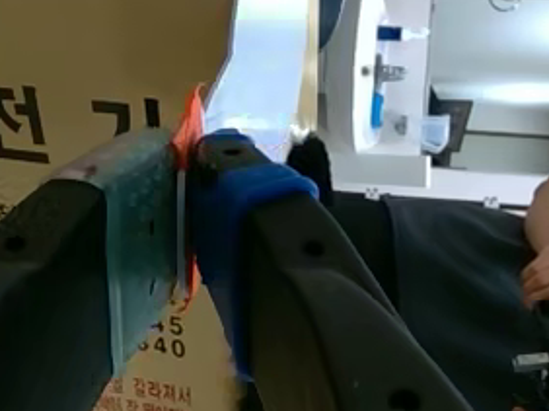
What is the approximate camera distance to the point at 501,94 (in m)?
3.299

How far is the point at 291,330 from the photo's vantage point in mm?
86

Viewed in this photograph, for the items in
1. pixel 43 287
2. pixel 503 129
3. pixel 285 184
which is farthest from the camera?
pixel 503 129

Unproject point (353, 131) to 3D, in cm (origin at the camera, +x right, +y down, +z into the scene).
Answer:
(24.8, -23.5, 240.4)

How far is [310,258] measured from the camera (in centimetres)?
9.3

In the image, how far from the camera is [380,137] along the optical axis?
271.6 centimetres

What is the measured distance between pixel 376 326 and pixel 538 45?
2994 mm

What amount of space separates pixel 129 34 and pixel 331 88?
89.98 inches

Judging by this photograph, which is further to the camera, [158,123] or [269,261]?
[158,123]

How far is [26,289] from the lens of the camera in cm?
8.1

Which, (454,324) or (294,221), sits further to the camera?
(454,324)

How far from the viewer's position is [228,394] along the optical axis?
0.642 feet

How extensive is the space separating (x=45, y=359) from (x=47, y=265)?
11 millimetres

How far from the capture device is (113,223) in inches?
4.05

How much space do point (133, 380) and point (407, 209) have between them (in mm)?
1084

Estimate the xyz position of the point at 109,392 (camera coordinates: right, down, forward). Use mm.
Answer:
(-44, 50, 209)

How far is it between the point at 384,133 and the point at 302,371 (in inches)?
105.06

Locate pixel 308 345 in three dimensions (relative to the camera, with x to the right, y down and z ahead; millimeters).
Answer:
(3, 14, 79)

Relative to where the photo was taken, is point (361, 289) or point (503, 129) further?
point (503, 129)

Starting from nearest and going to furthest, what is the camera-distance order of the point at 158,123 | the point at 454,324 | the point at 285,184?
the point at 285,184, the point at 158,123, the point at 454,324

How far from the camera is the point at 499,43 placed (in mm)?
2880

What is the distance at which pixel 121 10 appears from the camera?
0.142 metres

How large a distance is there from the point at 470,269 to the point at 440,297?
0.064 m
